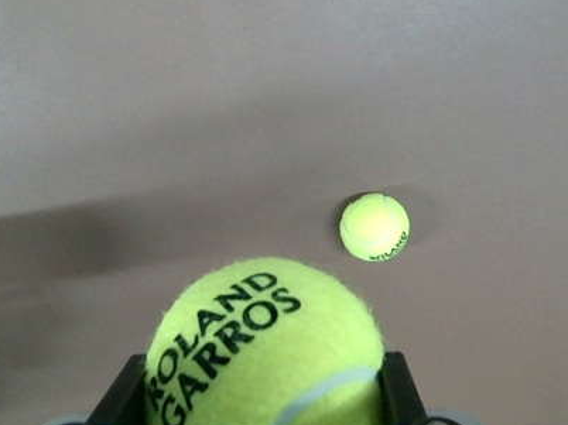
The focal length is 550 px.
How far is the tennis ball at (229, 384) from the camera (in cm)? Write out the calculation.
Actual span ≈ 5.4 cm
Endpoints: (147, 384), (376, 384)
Span in the image = 376 - 147 = 229 px
Distance = focal length * actual span / span in the image = 550 * 5.4 / 229 = 13.0 cm
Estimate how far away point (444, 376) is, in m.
0.62
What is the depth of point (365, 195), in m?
0.57
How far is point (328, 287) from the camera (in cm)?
14.2
